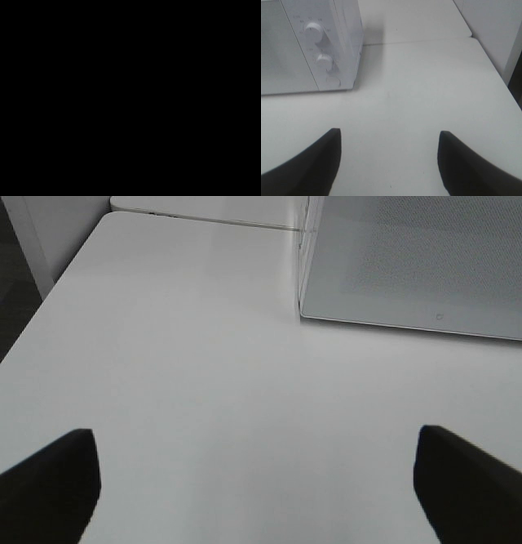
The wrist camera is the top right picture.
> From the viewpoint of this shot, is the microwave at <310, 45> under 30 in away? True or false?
True
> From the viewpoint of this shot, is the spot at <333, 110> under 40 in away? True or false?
True
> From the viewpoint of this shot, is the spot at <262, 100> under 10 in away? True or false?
False
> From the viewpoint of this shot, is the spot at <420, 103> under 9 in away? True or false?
False
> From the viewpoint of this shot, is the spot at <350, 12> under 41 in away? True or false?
True
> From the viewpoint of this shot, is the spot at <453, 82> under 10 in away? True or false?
False
